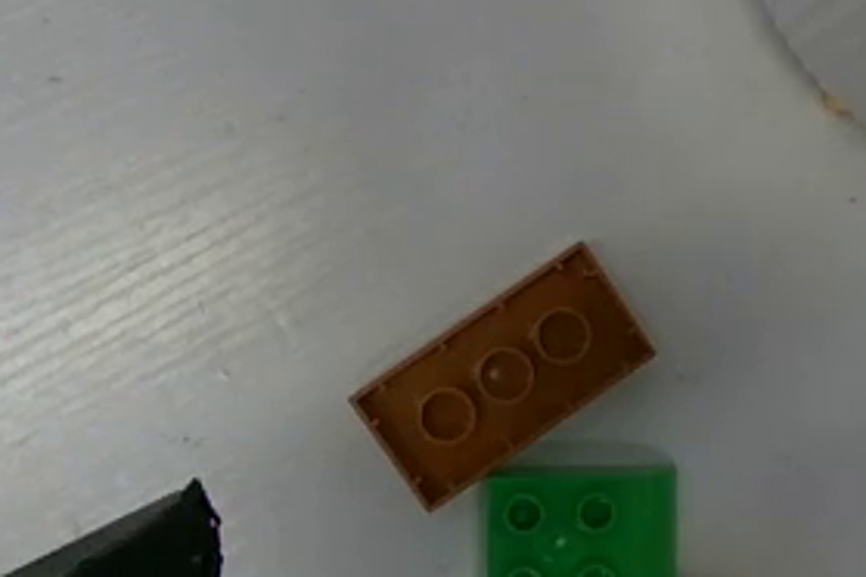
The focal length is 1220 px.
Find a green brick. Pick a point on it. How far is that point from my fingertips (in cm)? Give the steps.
Where the fingertips would meet: at (555, 521), depth ≈ 14.9 cm
Green brick: at (578, 538), depth ≈ 27.2 cm
Forward = object depth - fingertip depth = 27.2 - 14.9 = 12.3 cm
Right of the fingertips ≈ 0.0 cm
Down from the fingertips ≈ 1.8 cm
Straight-line distance = √(forward² + right² + down²) = √(12.3² + 0.0² + 1.8²) = 12.4 cm
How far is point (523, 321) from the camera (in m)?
0.280
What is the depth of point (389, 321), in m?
0.281
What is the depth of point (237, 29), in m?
0.272
